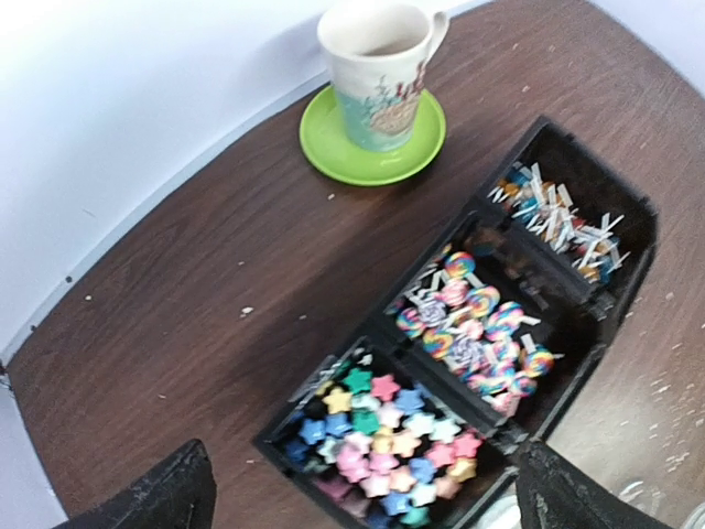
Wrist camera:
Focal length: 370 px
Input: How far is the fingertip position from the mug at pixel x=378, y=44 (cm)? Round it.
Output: Distance is 32 cm.
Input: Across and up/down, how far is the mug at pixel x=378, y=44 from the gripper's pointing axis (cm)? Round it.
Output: It's 1 cm right and 15 cm up.
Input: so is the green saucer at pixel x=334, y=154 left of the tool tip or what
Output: yes
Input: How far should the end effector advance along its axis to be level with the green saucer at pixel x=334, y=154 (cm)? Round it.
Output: Around 32 cm to go.
